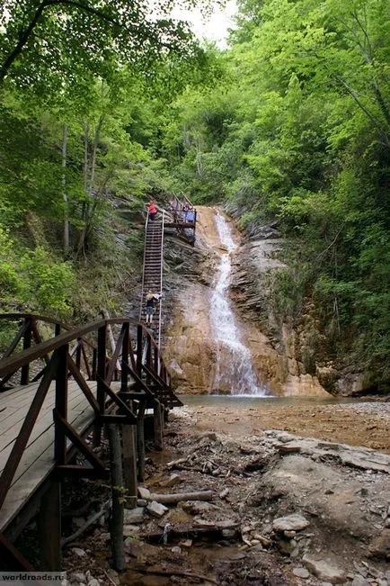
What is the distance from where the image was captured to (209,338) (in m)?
15.1

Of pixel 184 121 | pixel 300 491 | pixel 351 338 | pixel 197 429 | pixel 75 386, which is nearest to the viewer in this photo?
pixel 300 491

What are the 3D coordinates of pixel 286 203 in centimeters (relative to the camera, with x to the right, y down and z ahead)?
(489, -477, 1975)

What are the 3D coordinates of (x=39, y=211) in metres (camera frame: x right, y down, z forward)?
(-2.60, -1.36, 6.18)

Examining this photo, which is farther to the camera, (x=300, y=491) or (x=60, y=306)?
(x=60, y=306)

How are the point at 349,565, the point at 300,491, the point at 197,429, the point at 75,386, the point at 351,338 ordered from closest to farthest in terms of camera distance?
the point at 349,565 < the point at 300,491 < the point at 75,386 < the point at 197,429 < the point at 351,338

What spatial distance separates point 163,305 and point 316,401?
7.66 m

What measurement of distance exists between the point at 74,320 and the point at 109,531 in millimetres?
9933

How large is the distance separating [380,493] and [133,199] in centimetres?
1850

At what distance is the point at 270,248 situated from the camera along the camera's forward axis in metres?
19.3

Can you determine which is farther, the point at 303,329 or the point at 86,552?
the point at 303,329

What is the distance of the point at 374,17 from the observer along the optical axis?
11.9m

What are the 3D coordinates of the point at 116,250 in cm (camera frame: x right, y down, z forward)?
(-378, -203, 1767)

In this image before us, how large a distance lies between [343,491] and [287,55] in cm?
1318

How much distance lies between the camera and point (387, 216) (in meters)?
13.4

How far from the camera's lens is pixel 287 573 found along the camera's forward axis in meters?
3.13

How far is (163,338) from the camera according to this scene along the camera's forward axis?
15180mm

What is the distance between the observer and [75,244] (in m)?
15.9

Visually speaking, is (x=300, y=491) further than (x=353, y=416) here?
No

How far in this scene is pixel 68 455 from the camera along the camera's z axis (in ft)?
9.10

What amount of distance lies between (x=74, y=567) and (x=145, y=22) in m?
7.11

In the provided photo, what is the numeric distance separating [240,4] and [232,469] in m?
38.8

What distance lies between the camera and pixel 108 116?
44.9 ft
